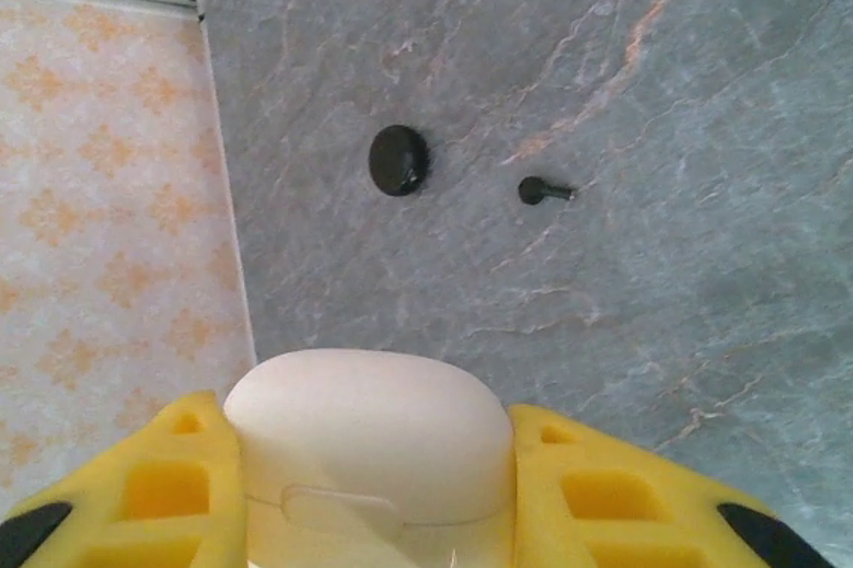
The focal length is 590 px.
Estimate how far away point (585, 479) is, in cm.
7.0
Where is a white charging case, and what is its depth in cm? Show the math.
Pixel: (379, 454)
Edges: (241, 465), (513, 465)
Span in the image = 513 - 241 = 272 px
Physical span ≈ 3.3 cm
Distance from the camera = focal length * physical span / span in the image = 590 * 3.3 / 272 = 7.2 cm
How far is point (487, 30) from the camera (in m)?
0.358
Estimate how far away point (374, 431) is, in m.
0.079
